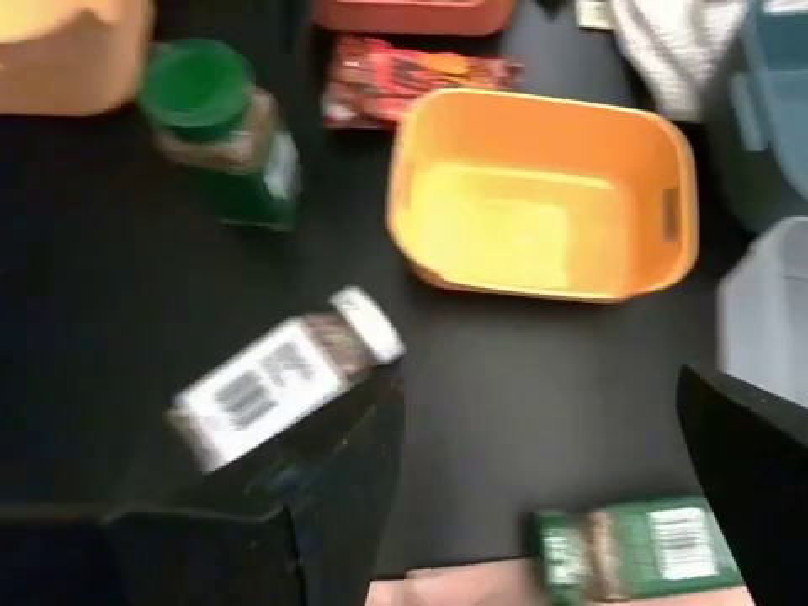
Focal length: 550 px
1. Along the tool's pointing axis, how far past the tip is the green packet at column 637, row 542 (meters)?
0.100
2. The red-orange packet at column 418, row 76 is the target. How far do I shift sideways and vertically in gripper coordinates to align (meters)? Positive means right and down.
(-0.054, -0.069)
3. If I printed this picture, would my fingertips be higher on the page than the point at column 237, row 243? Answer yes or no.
no
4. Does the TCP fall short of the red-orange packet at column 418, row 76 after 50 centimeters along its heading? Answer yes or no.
no
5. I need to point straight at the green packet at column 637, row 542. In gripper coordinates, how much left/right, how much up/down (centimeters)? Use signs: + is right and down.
(6.0, 13.7)
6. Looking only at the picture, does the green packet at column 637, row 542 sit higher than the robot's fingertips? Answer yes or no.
no
